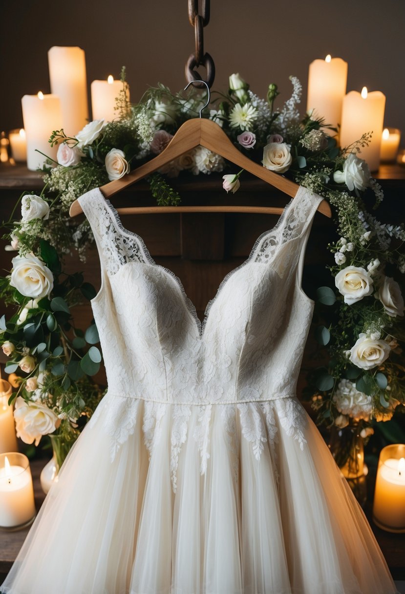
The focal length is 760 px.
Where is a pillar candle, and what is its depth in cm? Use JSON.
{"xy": [69, 86], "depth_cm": 148.9}
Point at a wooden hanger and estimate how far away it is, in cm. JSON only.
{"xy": [213, 143], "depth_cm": 129.7}
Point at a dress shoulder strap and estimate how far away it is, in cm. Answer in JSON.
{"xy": [111, 233], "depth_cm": 133.8}
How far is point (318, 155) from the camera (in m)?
1.38
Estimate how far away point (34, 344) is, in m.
1.40
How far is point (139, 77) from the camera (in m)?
1.71
